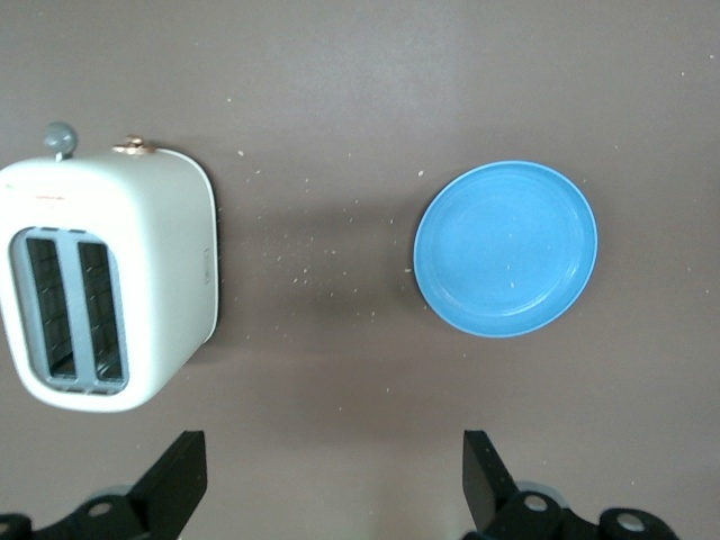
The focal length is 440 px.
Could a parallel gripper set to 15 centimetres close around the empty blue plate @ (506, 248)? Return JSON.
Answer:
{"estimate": false}
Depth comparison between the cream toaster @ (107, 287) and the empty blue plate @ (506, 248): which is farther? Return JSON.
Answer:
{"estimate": "empty blue plate"}
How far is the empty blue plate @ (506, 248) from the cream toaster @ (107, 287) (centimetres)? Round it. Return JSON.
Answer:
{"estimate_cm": 40}
